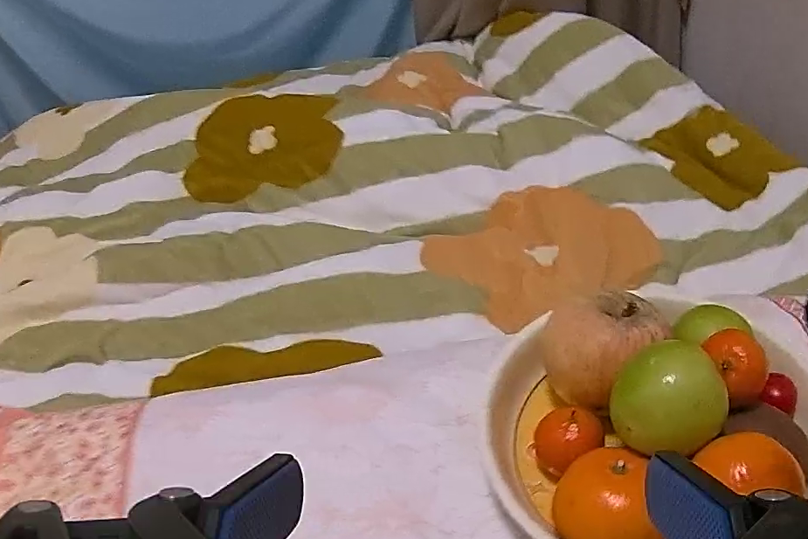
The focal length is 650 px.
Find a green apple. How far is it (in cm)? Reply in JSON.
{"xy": [667, 393], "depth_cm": 28.1}
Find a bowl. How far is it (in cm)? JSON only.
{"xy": [521, 492], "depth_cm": 31.9}
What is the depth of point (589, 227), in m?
0.783
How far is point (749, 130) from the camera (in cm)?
92.4
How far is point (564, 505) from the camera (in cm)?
28.5
